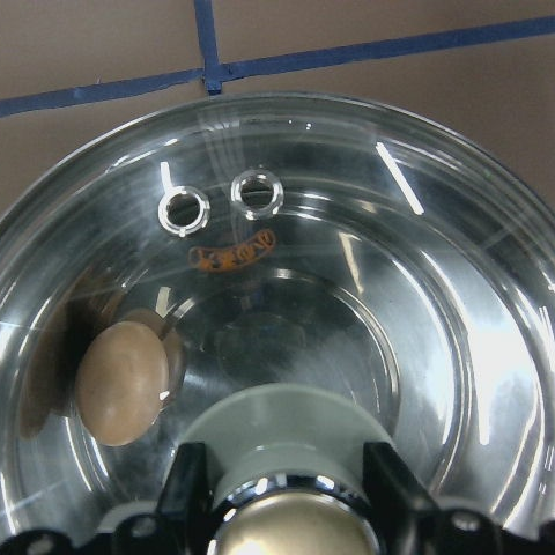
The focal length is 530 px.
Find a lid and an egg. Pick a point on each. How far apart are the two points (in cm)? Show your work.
Lid: pixel (330, 243), depth ≈ 24.4 cm
Egg: pixel (121, 382), depth ≈ 23.9 cm
Gap across the image ≈ 11.3 cm
Depth gap = 24.4 - 23.9 = 0.5 cm
Distance = sqrt(gap across the image^2 + depth gap^2) = sqrt(11.3^2 + 0.5^2) = 11.3 cm
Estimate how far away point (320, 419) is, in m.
0.153
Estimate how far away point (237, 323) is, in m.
0.268
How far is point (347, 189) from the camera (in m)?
0.213
